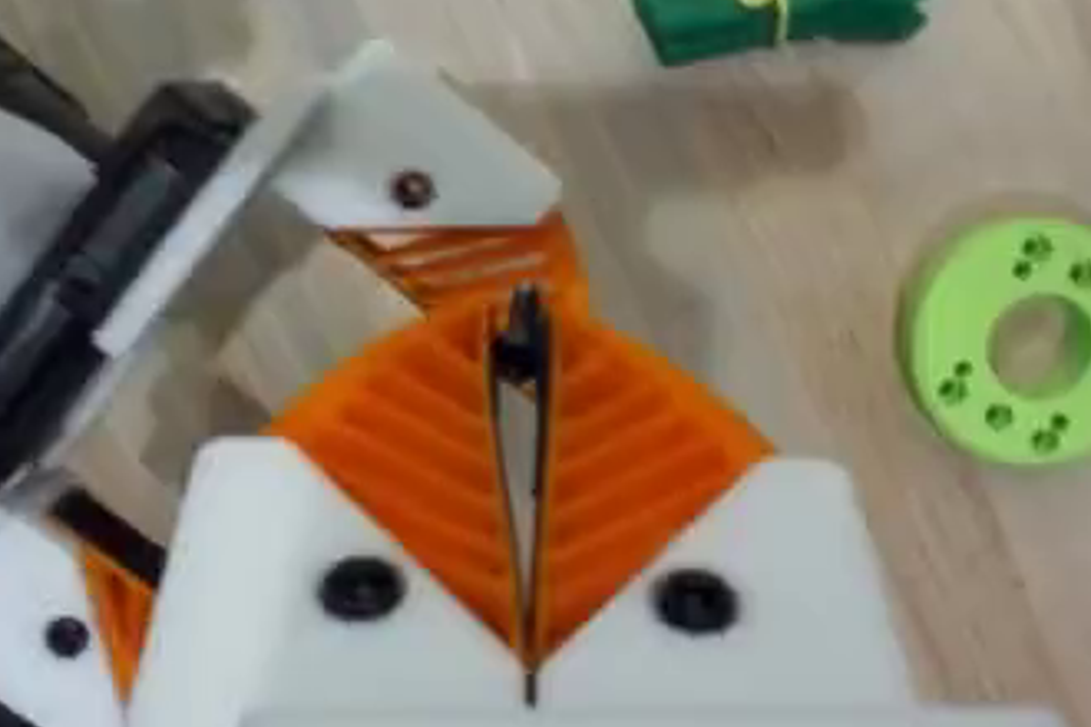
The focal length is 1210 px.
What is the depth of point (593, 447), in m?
0.167
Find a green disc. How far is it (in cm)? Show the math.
Location: (1023, 262)
Edge pixels: (1031, 219), (1031, 464)
Size in pixels = 464 − 219 = 245 px
Physical size ≈ 8.7 cm
Depth = focal length × physical size / size in pixels = 1210 × 8.7 / 245 = 43.0 cm
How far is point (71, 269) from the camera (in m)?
0.242
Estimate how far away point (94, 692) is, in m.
0.275
